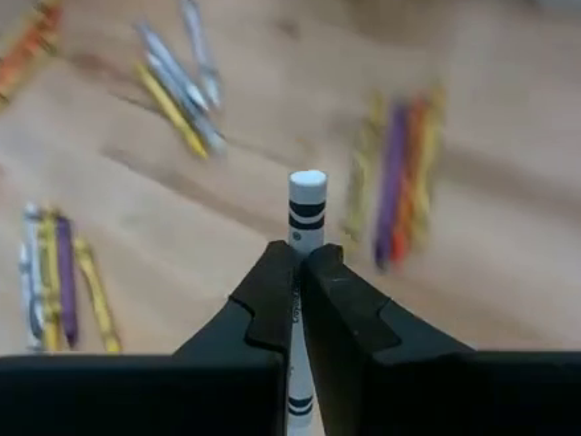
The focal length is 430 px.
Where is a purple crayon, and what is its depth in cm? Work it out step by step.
Pixel: (64, 225)
Opposite edges: (62, 216), (71, 345)
Span in the image = √((71 - 62)² + (345 - 216)²) = 129 px
Real span ≈ 9.2 cm
Depth = focal length × real span / span in the image = 430 × 9.2 / 129 = 30.7 cm
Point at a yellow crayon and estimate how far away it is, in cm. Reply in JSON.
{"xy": [164, 100], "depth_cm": 29.5}
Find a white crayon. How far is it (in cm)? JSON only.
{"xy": [309, 182], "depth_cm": 9.9}
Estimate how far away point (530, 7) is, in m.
0.227
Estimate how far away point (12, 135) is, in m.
0.353
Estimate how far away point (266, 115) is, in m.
0.272
